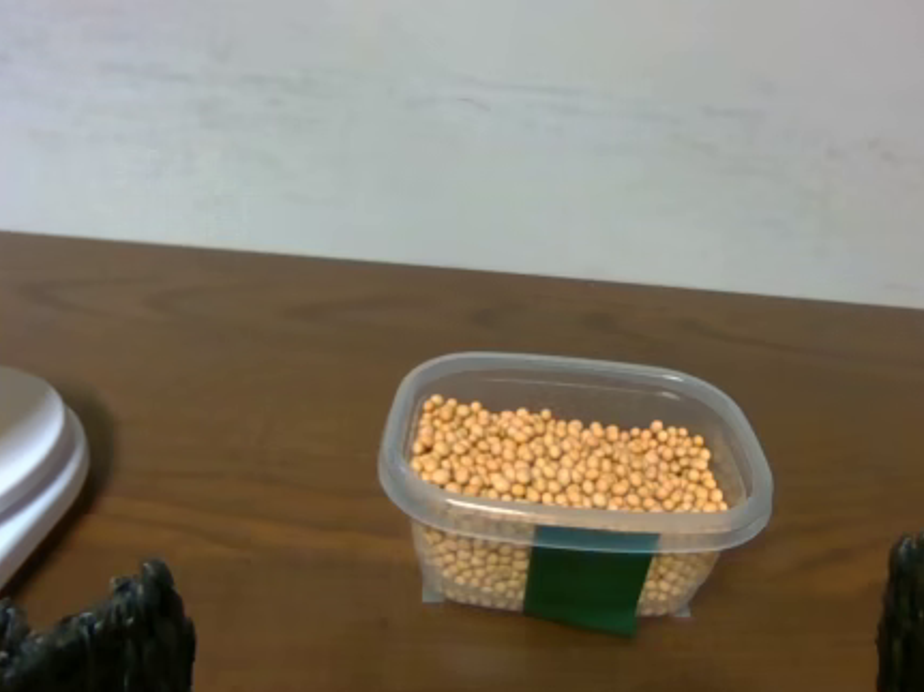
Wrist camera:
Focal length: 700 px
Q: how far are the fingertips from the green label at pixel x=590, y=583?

The green label at pixel x=590, y=583 is 19.1 centimeters away.

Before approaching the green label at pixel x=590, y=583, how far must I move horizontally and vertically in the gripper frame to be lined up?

Go 2.8 centimeters right and 11.8 centimeters down.

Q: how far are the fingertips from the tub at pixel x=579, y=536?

The tub at pixel x=579, y=536 is 16.2 centimeters away.

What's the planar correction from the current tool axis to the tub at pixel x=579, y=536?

Shift 2.2 centimeters right and 8.5 centimeters down.

